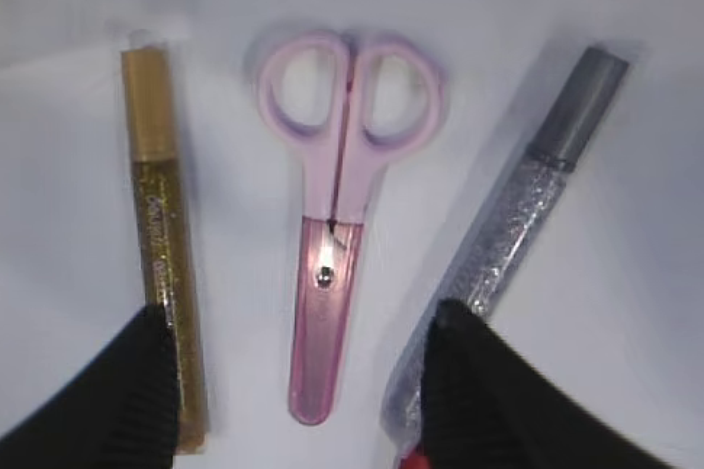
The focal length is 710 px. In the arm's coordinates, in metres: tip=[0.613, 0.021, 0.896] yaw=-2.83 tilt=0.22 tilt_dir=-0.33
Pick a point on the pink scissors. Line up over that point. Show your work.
Pink scissors: at (346, 157)
Where the gripper would land: (345, 166)
Gap right in the image ≈ 0.000 m
Gap up in the image ≈ 0.003 m
Image right, in the arm's axes = (cos(yaw), sin(yaw)) = (cos(-2.83), sin(-2.83)) = (-0.952, -0.307)
Image up, in the arm's axes = (-sin(yaw), cos(yaw)) = (0.307, -0.952)
Move = gap right × image right + gap up × image up = 0.000 × (-0.952, -0.307) + 0.003 × (0.307, -0.952) = (0.001, -0.003) m
New position = tip + move = (0.613, 0.021) + (0.001, -0.003) = (0.614, 0.018) m
Length of the move = √(0.001² + (-0.003)²) = 0.003 m
Lined up before the move (within 0.02 m)? 0.003 < 0.02, so yes
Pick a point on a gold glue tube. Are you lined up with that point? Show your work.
Gold glue tube: at (161, 230)
Where the gripper would land: (345, 166)
Gap right in the image ≈ -0.055 m
Gap up in the image ≈ -0.019 m
Image right, in the arm's axes = (cos(yaw), sin(yaw)) = (cos(-2.83), sin(-2.83)) = (-0.952, -0.307)
Image up, in the arm's axes = (-sin(yaw), cos(yaw)) = (0.307, -0.952)
Move = gap right × image right + gap up × image up = -0.055 × (-0.952, -0.307) + (-0.019) × (0.307, -0.952) = (0.047, 0.035) m
New position = tip + move = (0.613, 0.021) + (0.047, 0.035) = (0.660, 0.056) m
Length of the move = √(0.047² + 0.035²) = 0.059 m
Lined up (within 0.02 m)? 0.059 ≥ 0.02, so no
